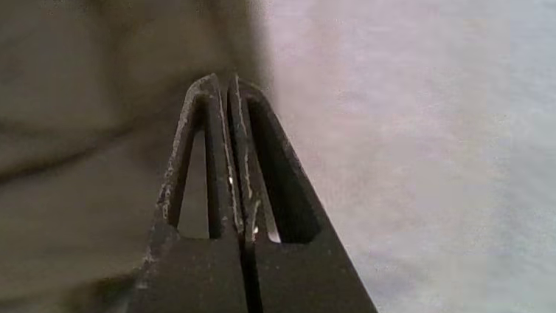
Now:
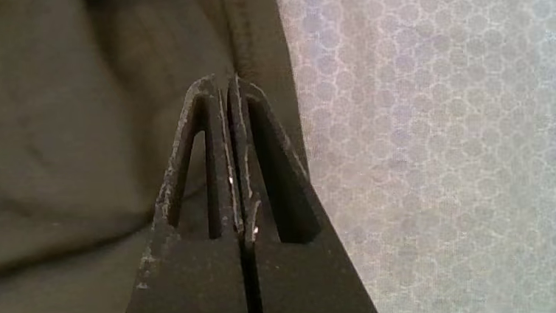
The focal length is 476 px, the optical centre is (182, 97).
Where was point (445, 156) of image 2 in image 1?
[402, 88]
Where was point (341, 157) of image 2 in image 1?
[305, 87]
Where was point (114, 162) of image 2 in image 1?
[89, 84]
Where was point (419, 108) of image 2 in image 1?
[380, 44]
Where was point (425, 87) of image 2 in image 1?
[387, 23]
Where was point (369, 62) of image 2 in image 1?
out of view
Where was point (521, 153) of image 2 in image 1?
[474, 87]
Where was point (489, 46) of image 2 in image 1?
out of view
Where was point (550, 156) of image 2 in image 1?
[501, 90]
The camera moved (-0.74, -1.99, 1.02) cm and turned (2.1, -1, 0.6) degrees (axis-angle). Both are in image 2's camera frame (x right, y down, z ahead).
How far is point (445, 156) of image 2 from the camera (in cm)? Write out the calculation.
Same point in image 1: (402, 88)
Lens distortion: small
Without the rotation = (402, 88) rotated by (-2.1, 1, -0.6) degrees = (412, 103)
Parallax in y = 103 - 156 = -53 px
Pixels from centre = 103 - 97 = 6 px
Depth = (focal length * move down - pixels from centre * move ahead) / parallax = (476 * (-1.99) - 6 * 1.02) / (-53) = (-947.24 - 6.12) / (-53) = -953.36 / (-53) = 18.0 cm
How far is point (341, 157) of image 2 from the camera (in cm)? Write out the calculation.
Same point in image 1: (305, 87)
Lens distortion: small
Without the rotation = (305, 87) rotated by (-2.1, 1, -0.6) degrees = (314, 103)
Parallax in y = 103 - 157 = -54 px
Pixels from centre = 103 - 97 = 6 px
Depth = (focal length * move down - pixels from centre * move ahead) / parallax = (476 * (-1.99) - 6 * 1.02) / (-54) = (-947.24 - 6.12) / (-54) = -953.36 / (-54) = 17.7 cm
